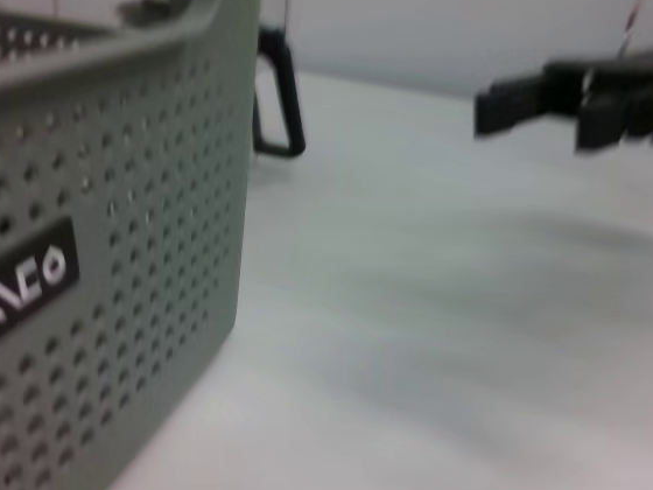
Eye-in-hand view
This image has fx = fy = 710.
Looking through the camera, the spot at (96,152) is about 20 centimeters away.
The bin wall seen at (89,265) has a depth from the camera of 21 centimeters.
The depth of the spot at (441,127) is 71 centimeters.
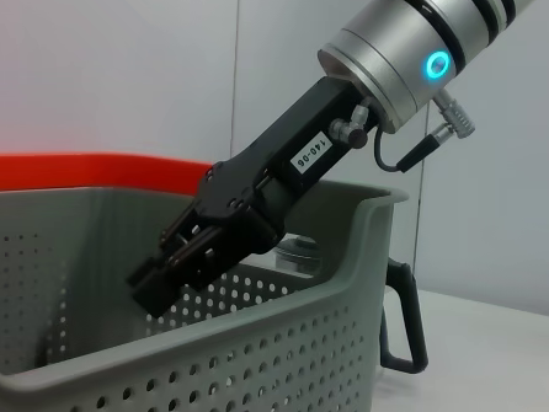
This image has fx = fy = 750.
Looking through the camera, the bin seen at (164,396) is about 26 centimeters away.
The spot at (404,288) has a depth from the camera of 61 centimeters.
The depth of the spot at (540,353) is 75 centimeters.
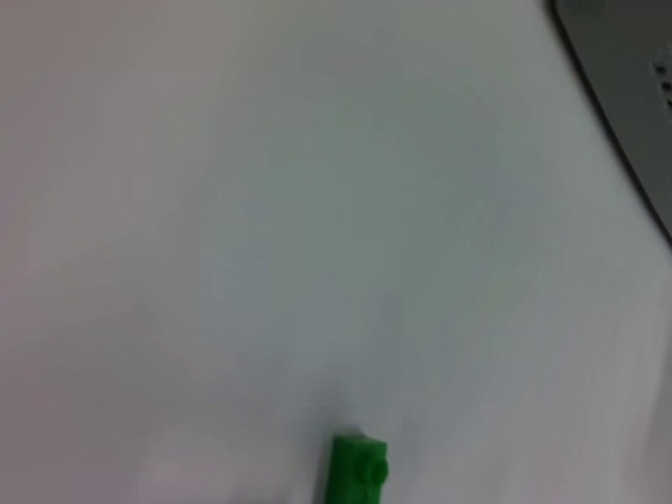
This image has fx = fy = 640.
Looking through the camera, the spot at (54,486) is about 14 centimeters away.
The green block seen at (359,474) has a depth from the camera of 20 centimeters.
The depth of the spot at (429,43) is 23 centimeters.
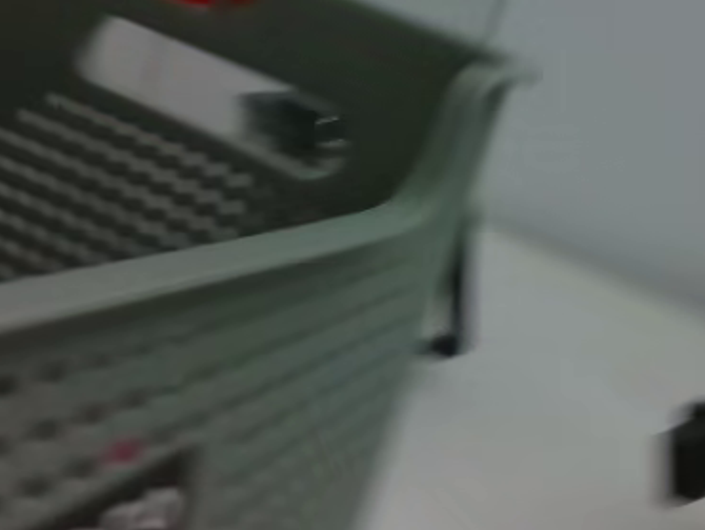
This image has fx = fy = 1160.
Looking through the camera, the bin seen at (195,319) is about 21 centimeters away.
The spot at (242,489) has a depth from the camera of 26 centimeters.
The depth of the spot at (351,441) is 31 centimeters.
